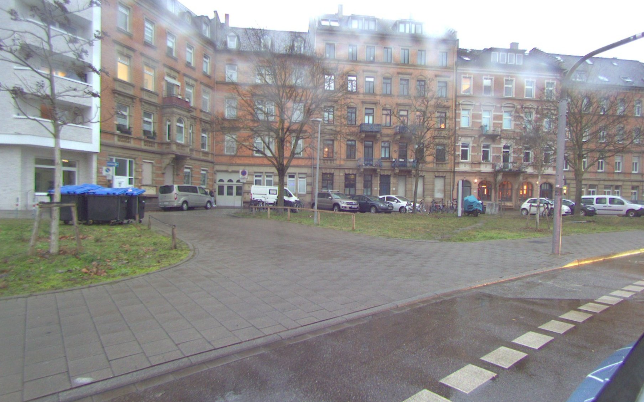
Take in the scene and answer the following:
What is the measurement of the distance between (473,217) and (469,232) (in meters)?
9.83

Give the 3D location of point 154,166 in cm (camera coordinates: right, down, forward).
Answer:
(-1390, -277, 2914)

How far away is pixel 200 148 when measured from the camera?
34.6 meters

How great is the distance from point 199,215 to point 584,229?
20081 mm

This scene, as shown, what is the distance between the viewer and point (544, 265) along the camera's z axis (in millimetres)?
8494

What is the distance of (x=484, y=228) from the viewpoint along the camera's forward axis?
16.5 m

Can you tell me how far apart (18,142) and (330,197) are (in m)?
19.4

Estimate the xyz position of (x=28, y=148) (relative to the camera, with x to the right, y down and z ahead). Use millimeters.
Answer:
(-18191, -3147, 21576)

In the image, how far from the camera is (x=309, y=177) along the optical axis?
37.9 metres

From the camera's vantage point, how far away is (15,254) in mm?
6961

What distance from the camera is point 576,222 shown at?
848 inches

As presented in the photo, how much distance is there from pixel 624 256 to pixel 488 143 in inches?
1482

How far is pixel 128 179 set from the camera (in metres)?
26.9

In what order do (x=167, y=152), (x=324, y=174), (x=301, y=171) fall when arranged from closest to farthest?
(x=167, y=152), (x=301, y=171), (x=324, y=174)

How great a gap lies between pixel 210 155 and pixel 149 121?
25.7 ft

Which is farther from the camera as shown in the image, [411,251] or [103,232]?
[103,232]

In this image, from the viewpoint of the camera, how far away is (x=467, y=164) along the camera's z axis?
4047cm

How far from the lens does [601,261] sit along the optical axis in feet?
32.3

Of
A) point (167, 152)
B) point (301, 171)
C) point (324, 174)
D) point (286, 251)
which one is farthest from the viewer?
point (324, 174)

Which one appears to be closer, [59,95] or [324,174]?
[59,95]

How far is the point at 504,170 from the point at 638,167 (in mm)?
18343

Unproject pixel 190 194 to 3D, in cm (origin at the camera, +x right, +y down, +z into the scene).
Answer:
(-1029, -46, 2754)

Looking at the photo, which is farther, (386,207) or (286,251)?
(386,207)
